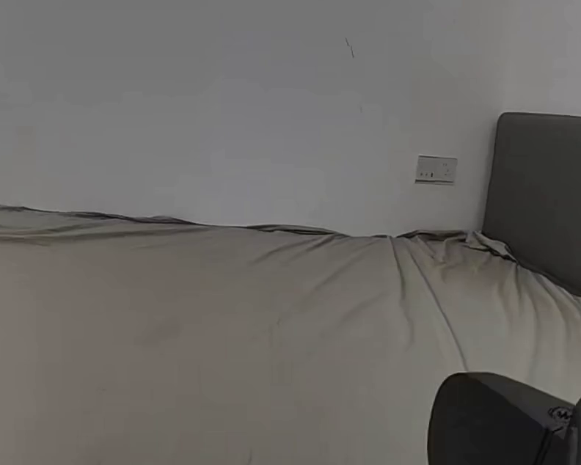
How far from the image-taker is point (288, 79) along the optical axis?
1340 millimetres

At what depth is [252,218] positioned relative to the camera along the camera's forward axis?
57.70 inches

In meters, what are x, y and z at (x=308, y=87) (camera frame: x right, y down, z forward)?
(0.072, -0.486, 1.362)

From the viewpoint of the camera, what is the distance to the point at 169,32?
1212mm

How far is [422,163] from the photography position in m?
1.528

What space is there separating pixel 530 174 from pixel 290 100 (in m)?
0.890

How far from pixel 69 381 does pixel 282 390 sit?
0.328 meters

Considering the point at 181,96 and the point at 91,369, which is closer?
the point at 91,369

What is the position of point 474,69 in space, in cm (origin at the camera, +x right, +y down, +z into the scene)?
(73.5, -59.2, 145.3)

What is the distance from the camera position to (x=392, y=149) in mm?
1488

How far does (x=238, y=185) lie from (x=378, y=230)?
0.559m

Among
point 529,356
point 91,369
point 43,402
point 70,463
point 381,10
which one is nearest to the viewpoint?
point 70,463

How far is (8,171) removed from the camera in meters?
1.233

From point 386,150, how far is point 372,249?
0.367 meters

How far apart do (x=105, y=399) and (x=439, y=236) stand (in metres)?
1.362

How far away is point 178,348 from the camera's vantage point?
70.1 cm

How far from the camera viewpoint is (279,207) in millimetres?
1472

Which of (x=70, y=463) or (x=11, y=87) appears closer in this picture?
(x=70, y=463)

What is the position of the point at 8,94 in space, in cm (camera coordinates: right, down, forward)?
(-96.3, -46.4, 115.0)

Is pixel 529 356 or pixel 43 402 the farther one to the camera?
pixel 529 356

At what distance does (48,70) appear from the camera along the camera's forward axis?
1.159m

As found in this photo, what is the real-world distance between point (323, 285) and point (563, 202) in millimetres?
829

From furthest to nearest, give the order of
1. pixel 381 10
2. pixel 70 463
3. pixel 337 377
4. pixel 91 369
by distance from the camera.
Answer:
1. pixel 381 10
2. pixel 337 377
3. pixel 91 369
4. pixel 70 463
